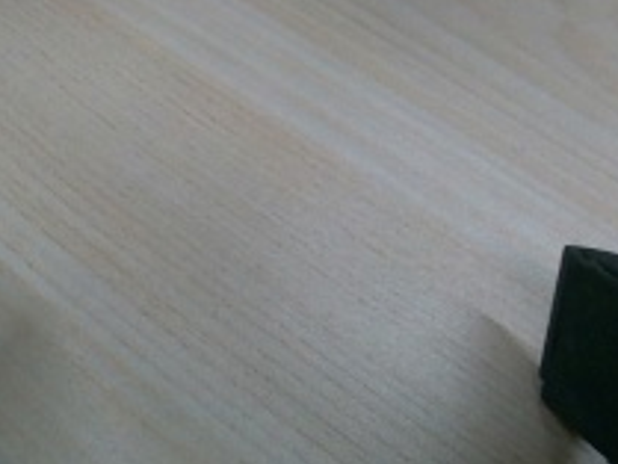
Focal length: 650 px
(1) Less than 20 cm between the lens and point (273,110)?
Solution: Yes.
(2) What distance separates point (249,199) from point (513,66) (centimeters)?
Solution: Around 6.3 cm.
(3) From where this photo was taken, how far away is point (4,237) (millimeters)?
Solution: Around 106 mm.
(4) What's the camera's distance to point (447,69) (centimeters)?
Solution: Around 13.6 cm.
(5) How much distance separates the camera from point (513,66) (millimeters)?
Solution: Around 139 mm.
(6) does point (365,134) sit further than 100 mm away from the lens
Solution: Yes.
